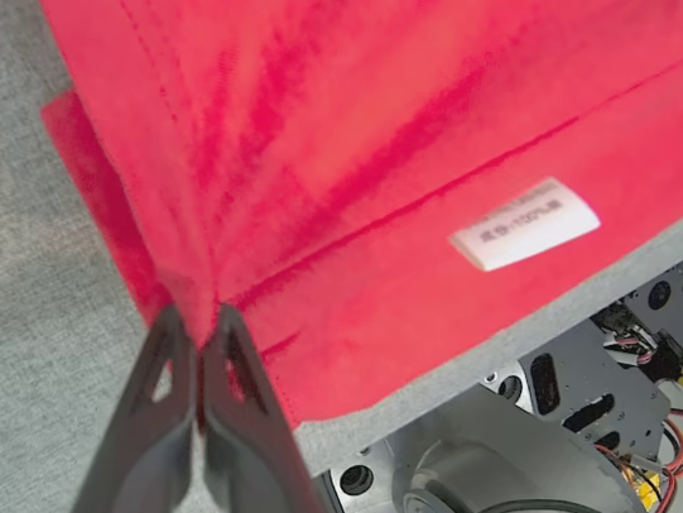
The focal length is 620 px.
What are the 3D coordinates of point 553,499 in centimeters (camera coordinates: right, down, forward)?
(12.3, 14.5, 39.9)

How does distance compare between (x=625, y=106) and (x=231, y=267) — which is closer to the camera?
(x=231, y=267)

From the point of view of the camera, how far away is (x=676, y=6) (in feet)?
0.631

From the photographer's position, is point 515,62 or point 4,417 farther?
point 515,62

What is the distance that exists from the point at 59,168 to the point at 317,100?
0.060 m

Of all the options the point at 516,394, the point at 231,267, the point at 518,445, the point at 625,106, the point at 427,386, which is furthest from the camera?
the point at 516,394

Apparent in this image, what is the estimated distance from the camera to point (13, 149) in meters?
0.118

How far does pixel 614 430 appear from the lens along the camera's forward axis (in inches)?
26.27

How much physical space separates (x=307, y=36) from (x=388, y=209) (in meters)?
0.048

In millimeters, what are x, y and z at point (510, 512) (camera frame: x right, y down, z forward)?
(99, 153, 395)

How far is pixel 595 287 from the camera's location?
0.794 ft

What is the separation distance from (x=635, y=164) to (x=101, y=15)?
161mm

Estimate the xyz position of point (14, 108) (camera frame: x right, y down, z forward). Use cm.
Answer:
(-6.6, -3.1, 11.6)

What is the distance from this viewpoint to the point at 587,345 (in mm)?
621

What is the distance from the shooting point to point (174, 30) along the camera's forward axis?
0.125 m

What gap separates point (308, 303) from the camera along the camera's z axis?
15.8cm

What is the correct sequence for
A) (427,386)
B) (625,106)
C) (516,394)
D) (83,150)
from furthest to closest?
(516,394)
(427,386)
(625,106)
(83,150)

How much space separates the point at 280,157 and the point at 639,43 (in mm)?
108

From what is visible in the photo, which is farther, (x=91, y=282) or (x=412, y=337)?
(x=412, y=337)

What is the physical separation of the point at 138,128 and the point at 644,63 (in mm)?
143

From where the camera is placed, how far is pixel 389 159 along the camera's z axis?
0.524ft

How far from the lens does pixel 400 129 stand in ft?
0.522

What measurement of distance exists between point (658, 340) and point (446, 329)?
0.509 meters
